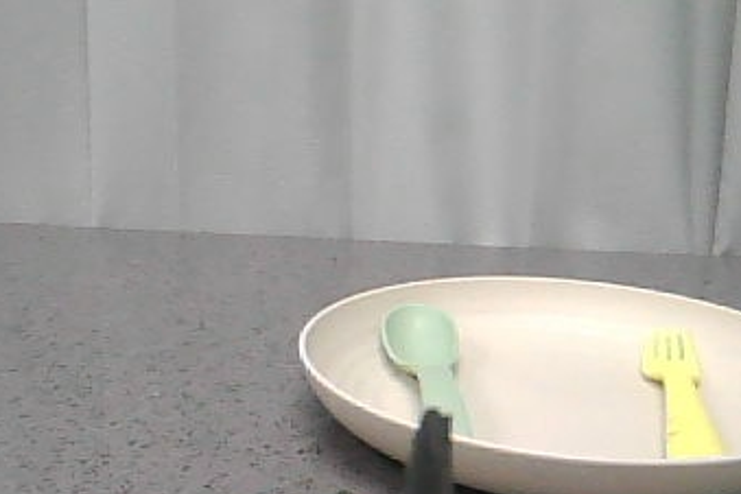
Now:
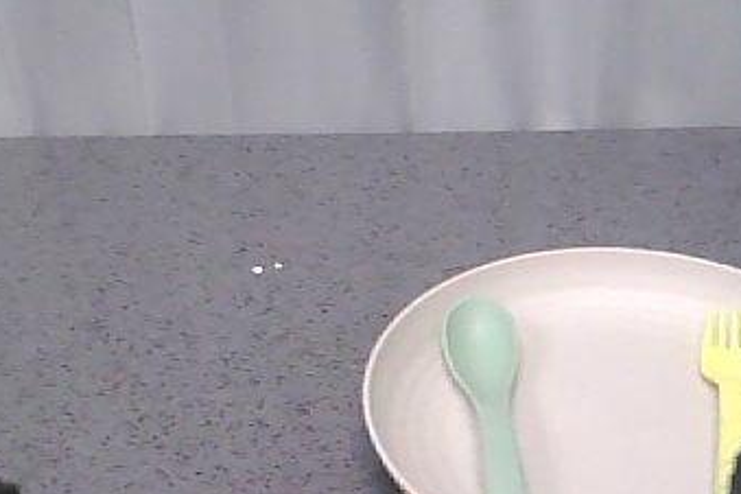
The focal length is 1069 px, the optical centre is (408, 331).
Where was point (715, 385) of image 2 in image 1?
[660, 382]
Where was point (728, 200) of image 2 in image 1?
hidden
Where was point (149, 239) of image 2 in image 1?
[82, 283]
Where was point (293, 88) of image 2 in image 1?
[241, 187]
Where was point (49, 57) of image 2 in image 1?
[2, 141]
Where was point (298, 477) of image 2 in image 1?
[223, 431]
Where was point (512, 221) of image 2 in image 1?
hidden
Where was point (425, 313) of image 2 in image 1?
[366, 308]
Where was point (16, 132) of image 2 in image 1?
out of view
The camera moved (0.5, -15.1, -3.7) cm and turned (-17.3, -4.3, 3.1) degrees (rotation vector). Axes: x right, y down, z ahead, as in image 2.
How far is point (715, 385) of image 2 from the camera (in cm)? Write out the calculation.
Same point in image 1: (660, 382)
Lens distortion: small
Corrected for the turn = (660, 382) rotated by (17.3, 4.3, -3.1) degrees = (751, 34)
Disparity in y = 34 − 385 = -351 px
Pixels from centre = 34 − 331 = -297 px
Depth = (focal length × move down − pixels from centre × move ahead) ÷ disparity = (1069 × (-15.1) − (-297) × (-3.7)) ÷ (-351) = (-16141.9 − 1098.9) ÷ (-351) = -17240.8 ÷ (-351) = 49.1 cm
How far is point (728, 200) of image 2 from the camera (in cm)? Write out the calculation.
Same point in image 1: hidden, so can't triangulate
Depth ≈ 65.5 cm
